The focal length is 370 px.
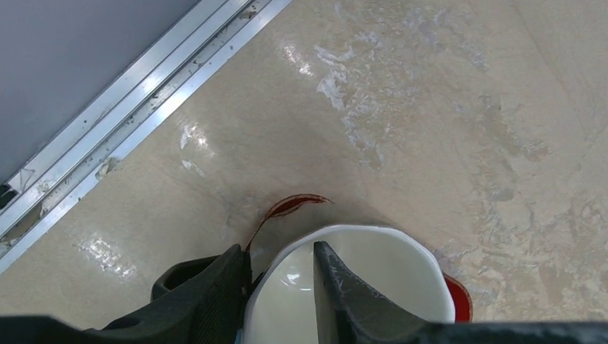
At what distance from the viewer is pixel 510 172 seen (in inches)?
10.88

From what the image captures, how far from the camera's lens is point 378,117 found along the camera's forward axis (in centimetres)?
25.4

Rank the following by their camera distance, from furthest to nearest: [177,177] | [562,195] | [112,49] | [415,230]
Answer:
[562,195]
[415,230]
[177,177]
[112,49]

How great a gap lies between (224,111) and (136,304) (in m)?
0.137

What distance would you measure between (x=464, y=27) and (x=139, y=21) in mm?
213

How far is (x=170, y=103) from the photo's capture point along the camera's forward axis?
0.233 meters

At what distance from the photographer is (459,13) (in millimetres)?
260

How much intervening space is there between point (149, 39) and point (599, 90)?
13.03 inches

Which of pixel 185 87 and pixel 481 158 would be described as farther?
pixel 481 158

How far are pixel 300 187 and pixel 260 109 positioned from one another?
57 millimetres

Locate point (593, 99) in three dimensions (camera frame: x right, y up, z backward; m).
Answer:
(0.223, 0.056, -0.285)

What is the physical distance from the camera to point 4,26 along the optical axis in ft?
0.459

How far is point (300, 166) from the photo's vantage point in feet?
0.807

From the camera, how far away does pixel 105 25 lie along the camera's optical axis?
0.601ft

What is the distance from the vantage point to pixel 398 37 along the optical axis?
0.253 m

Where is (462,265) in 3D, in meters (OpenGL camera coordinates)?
(0.120, -0.070, -0.274)

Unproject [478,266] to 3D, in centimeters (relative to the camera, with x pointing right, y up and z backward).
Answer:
(13.3, -7.2, -27.7)

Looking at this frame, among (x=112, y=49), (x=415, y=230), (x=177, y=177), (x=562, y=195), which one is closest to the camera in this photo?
(x=112, y=49)

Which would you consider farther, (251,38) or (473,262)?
(473,262)

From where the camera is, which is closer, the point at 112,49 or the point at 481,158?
the point at 112,49

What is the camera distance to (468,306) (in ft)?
0.861

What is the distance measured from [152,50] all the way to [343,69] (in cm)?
12.5

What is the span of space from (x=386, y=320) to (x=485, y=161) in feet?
0.770
